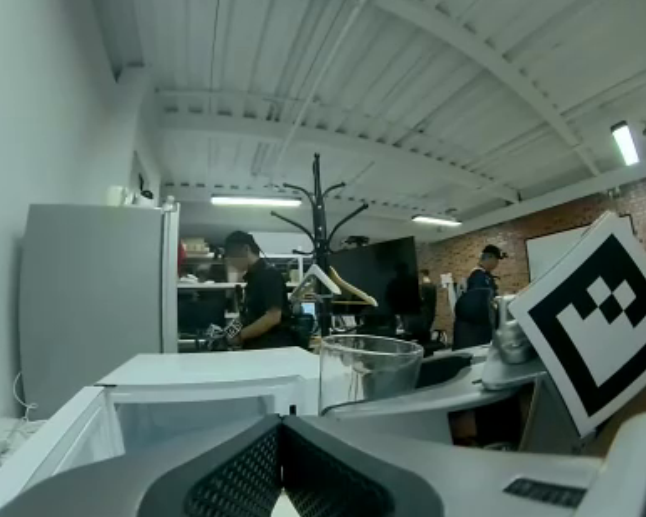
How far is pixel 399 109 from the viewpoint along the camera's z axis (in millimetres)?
2398

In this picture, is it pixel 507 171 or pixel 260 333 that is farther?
pixel 507 171

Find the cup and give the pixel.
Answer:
(367,363)

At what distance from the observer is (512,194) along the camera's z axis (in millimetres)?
4265

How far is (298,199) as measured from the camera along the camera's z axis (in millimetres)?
3415

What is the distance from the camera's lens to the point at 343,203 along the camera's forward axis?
14.600 ft

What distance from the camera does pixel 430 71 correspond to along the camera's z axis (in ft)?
6.179

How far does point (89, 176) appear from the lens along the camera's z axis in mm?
1091

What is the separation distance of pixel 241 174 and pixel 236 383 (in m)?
3.504

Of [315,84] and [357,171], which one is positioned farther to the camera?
[357,171]

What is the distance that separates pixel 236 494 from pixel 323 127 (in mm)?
2979

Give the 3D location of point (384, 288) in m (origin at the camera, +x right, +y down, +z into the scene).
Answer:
(0.606, 0.290, 2.488)

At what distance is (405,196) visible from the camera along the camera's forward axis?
4.454 meters

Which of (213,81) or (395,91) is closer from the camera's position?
(213,81)

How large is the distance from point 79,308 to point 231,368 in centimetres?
60.2

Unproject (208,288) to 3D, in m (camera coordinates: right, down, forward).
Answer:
(-1.679, 0.425, 3.451)

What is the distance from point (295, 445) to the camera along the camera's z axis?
0.084m

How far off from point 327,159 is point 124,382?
3.246 m
